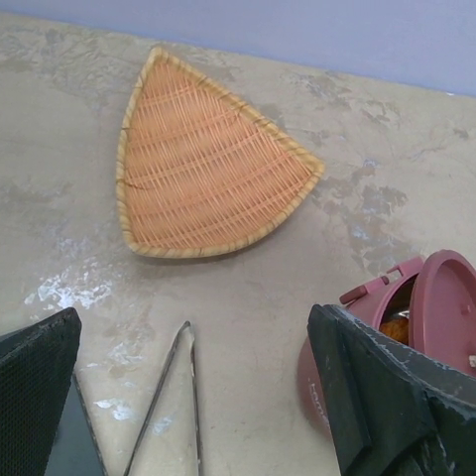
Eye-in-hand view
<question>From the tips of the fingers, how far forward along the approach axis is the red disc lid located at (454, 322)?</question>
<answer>About 0.070 m.</answer>
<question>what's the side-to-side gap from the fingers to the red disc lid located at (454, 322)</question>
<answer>Right 0.164 m.</answer>
